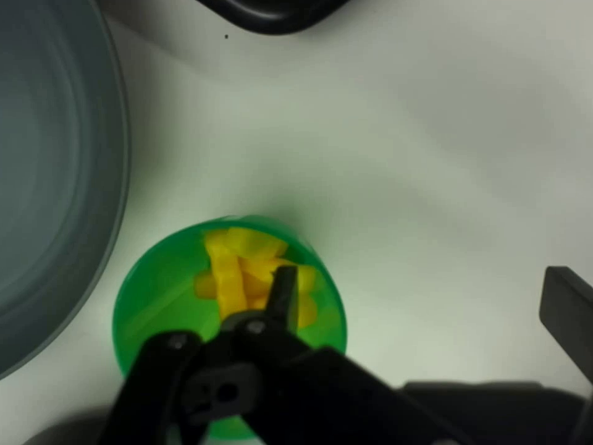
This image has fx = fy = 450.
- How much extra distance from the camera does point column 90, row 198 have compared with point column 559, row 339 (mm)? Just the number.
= 73
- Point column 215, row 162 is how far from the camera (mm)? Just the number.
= 220
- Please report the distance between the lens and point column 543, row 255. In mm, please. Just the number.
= 222
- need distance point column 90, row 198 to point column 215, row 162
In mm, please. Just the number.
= 58
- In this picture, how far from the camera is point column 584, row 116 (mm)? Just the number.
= 207
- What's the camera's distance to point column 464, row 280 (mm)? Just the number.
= 227
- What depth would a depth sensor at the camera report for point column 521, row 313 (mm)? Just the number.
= 229
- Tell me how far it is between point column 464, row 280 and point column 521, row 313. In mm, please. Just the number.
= 36
